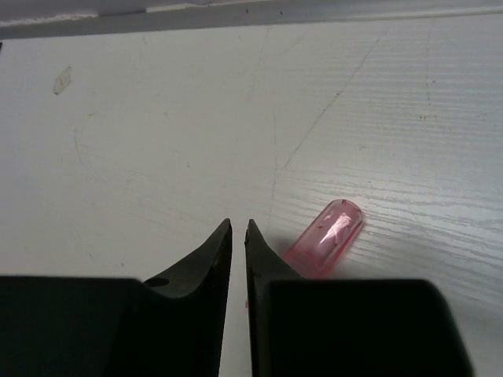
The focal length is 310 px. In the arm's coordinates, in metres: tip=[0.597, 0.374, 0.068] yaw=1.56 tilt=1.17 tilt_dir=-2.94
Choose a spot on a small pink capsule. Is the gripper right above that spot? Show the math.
Small pink capsule: at (313, 254)
Spot straight below the gripper: (273, 235)
Gap right in the image ≈ 0.026 m
Gap up in the image ≈ -0.012 m
Image right, in the arm's axes = (cos(yaw), sin(yaw)) = (cos(1.56), sin(1.56)) = (0.011, 1.000)
Image up, in the arm's axes = (-sin(yaw), cos(yaw)) = (-1.000, 0.011)
Move = gap right × image right + gap up × image up = 0.026 × (0.011, 1.000) + (-0.012) × (-1.000, 0.011) = (0.012, 0.026) m
Target = tip + move = (0.597, 0.374) + (0.012, 0.026) = (0.609, 0.400) m
Distance to move = √(0.012² + 0.026²) = 0.029 m
Lined up (within 0.02 m)? 0.029 ≥ 0.02, so no
